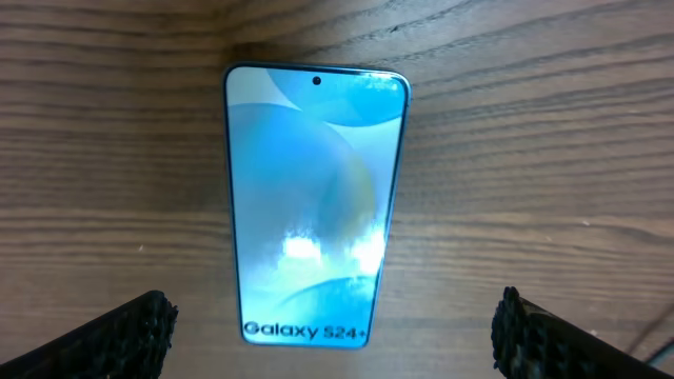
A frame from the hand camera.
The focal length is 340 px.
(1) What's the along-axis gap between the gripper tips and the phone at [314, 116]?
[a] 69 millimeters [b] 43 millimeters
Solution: [a]
